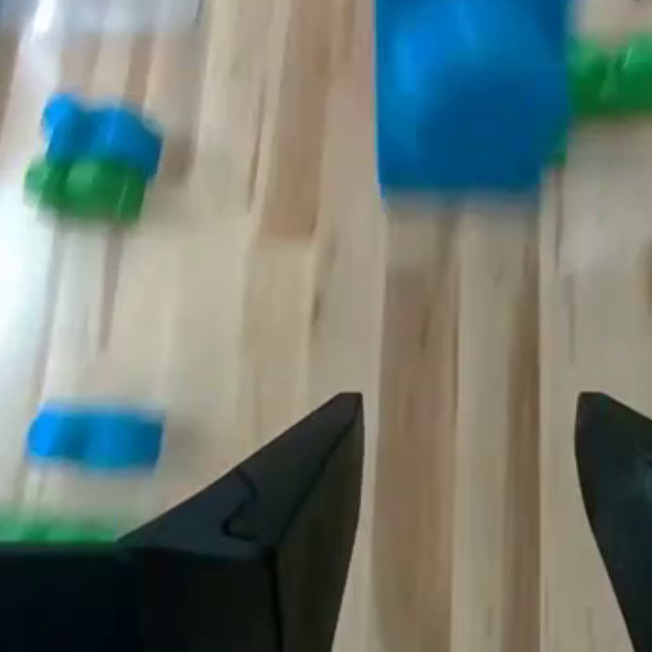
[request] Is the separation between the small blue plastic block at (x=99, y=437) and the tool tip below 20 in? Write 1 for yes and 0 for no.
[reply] 1
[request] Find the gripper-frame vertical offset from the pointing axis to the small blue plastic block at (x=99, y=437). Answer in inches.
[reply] It's 4.6 in down in the gripper's frame.
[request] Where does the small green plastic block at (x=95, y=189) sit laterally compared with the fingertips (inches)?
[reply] I'd say 8.2 in left.
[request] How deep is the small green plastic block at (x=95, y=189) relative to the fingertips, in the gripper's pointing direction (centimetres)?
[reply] Looks like 27.6 cm.
